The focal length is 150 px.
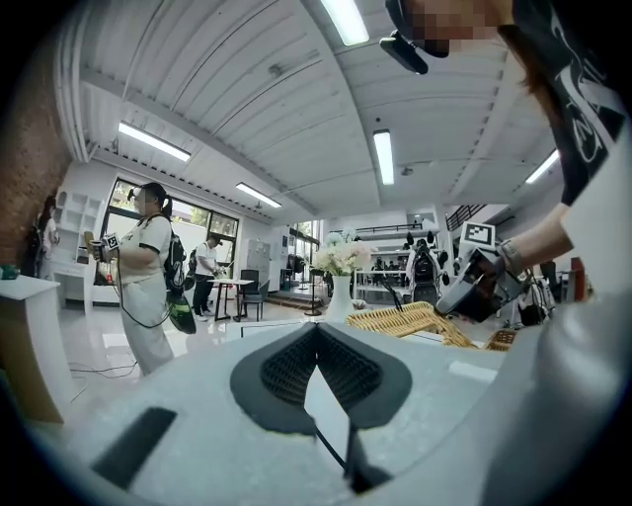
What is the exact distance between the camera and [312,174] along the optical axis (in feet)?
9.435

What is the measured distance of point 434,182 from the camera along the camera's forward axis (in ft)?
8.846

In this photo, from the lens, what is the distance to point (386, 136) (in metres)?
1.441

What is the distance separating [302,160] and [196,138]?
178.5 centimetres

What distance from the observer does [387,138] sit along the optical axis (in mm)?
1469

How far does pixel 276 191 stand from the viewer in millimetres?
3251

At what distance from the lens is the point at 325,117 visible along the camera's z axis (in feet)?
5.193

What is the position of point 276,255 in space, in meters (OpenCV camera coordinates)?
(-1.445, 0.224, 5.390)

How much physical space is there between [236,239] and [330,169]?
3.600 metres

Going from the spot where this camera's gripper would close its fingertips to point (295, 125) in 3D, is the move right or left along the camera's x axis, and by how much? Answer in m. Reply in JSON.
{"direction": "left", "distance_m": 0.292}

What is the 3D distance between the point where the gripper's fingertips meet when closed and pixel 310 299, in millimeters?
4222

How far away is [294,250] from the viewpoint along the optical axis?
5281 millimetres

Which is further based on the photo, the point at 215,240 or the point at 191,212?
the point at 191,212

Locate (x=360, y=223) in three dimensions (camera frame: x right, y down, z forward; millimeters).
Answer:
(1621, -927, 5223)

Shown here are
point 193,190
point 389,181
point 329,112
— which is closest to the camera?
point 329,112

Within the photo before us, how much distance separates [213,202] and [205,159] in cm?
156.9

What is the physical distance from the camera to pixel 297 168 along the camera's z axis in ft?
8.826

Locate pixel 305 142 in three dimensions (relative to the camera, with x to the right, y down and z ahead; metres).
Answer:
(-0.165, -1.681, 2.053)

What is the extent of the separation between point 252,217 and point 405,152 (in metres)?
4.428

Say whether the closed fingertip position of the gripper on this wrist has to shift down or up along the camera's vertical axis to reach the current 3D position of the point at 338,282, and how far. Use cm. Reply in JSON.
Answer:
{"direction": "down", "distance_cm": 4.6}

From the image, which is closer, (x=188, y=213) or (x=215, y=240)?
(x=215, y=240)

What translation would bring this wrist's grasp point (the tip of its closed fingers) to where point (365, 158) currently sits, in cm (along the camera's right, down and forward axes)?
(78.6, -150.5, 199.2)

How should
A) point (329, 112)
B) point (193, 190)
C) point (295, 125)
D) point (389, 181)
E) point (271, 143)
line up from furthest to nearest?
1. point (193, 190)
2. point (389, 181)
3. point (271, 143)
4. point (295, 125)
5. point (329, 112)

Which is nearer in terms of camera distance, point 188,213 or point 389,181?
point 389,181

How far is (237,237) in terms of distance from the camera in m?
4.452

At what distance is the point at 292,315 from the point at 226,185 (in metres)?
3.534

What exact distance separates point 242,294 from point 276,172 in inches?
108.57
